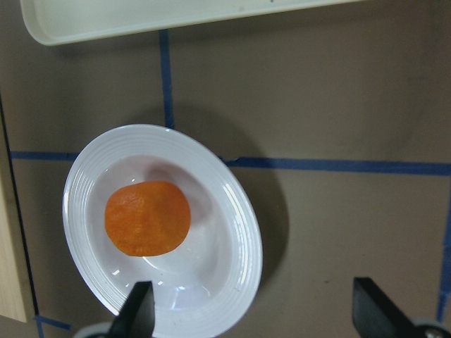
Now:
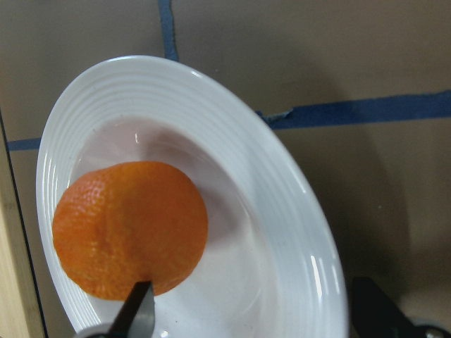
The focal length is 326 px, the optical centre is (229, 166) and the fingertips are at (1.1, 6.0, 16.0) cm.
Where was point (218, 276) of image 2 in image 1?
[192, 244]
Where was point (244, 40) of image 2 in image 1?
[213, 120]
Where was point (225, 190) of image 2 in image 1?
[200, 196]
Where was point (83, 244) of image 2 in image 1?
[134, 226]
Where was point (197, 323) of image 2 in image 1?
[176, 273]
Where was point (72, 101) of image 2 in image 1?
[105, 142]
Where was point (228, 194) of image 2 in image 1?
[202, 199]
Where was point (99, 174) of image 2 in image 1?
[139, 189]
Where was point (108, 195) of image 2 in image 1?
[149, 201]
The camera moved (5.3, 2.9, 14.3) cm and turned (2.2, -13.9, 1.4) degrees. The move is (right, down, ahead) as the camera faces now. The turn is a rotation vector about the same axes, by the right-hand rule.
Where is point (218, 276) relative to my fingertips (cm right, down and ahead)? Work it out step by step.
In image 1: (192, 244)
Lens distortion: small
With the camera's turn undone = (192, 244) rotated by (-2.2, 13.9, -1.4) degrees = (274, 258)
Shift in x = 274 - 218 = 56 px
Pixels from centre = 274 - 229 = 45 px
Depth = (focal length · move right - pixels from centre · move ahead) / shift = (326 · 5.3 - 45 · 14.3) / 56 = (1727.8 - 643.5) / 56 = 1084.3 / 56 = 19.4 cm
Right of the camera = (x - centre x) · depth / focal length = (218 - 229) · 19.4 / 326 = -0.7 cm
Down from the camera = (y - centre y) · depth / focal length = (276 - 166) · 19.4 / 326 = 6.5 cm
Offset = (right, down, depth) - fingertips = (-0.7, 6.5, 19.4) - (1.1, 6.0, 16.0) = (-1.8, 0.5, 3.4) cm
Between the fingers? no
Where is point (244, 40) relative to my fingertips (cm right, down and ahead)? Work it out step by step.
In image 1: (213, 120)
Lens distortion: small
With the camera's turn undone = (213, 120) rotated by (-2.2, 13.9, -1.4) degrees = (292, 132)
Shift in y = 132 - 40 = 92 px
Pixels from centre = 132 - 166 = -34 px
Depth = (focal length · move down - pixels from centre · move ahead) / shift = (326 · 2.9 - (-34) · 14.3) / 92 = (945.4 - (-486.2)) / 92 = 1431.6 / 92 = 15.6 cm
Right of the camera = (x - centre x) · depth / focal length = (244 - 229) · 15.6 / 326 = 0.7 cm
Down from the camera = (y - centre y) · depth / focal length = (40 - 166) · 15.6 / 326 = -6.0 cm
Offset = (right, down, depth) - fingertips = (0.7, -6.0, 15.6) - (1.1, 6.0, 16.0) = (-0.4, -12.0, -0.4) cm
Between the fingers? no
